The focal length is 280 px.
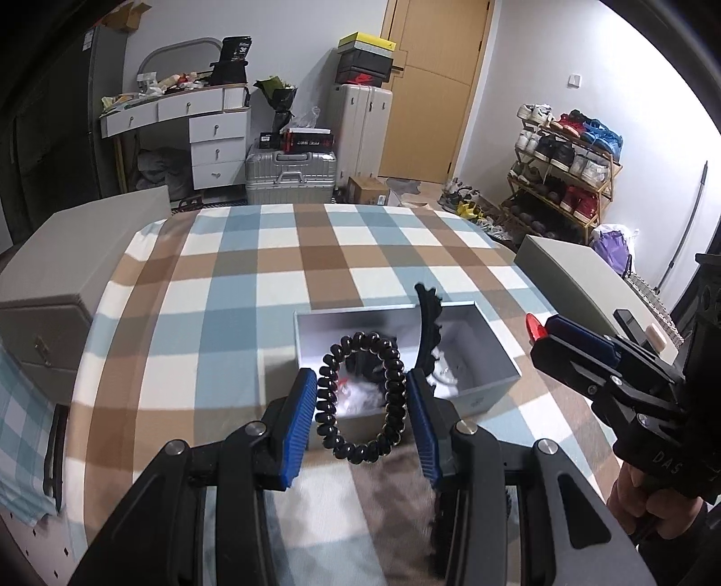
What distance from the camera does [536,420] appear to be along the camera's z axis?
0.244m

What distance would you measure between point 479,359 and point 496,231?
149.5 centimetres

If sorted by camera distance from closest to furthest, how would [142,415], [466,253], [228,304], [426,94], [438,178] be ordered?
1. [142,415]
2. [228,304]
3. [466,253]
4. [426,94]
5. [438,178]

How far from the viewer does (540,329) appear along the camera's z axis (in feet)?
0.448

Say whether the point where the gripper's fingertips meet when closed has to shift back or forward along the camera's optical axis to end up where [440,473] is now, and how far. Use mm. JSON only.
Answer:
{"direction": "back", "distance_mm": 67}

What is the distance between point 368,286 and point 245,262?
0.175 meters

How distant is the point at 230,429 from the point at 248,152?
1626 mm

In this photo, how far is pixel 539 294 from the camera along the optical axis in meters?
0.431

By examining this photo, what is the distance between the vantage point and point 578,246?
1.859ft

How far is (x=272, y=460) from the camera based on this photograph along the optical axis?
0.067m

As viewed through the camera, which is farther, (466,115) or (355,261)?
(466,115)

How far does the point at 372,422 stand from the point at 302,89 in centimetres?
208.4

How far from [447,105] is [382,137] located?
0.941m

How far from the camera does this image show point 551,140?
1.028 metres

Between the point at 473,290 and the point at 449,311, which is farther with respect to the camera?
the point at 473,290

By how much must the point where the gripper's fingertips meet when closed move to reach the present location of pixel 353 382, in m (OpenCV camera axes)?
(-0.007, 0.034, 0.120)

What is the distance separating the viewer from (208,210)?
0.462 metres

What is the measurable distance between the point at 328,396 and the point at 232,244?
35.4 cm

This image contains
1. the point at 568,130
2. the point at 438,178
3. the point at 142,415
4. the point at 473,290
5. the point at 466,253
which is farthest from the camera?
the point at 438,178

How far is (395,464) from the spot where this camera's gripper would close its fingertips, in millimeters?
121

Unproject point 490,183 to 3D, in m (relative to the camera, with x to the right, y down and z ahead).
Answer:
(1.059, -1.027, 1.941)

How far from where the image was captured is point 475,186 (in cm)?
211.8

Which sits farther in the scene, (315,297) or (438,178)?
(438,178)

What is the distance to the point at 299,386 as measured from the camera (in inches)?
3.98

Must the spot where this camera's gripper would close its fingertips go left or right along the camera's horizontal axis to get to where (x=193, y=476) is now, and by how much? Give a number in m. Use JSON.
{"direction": "left", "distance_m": 0.048}

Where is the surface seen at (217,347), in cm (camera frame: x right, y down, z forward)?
(-14.7, 4.0, 25.6)

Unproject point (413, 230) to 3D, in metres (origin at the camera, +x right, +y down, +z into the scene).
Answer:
(0.101, -0.149, 0.512)
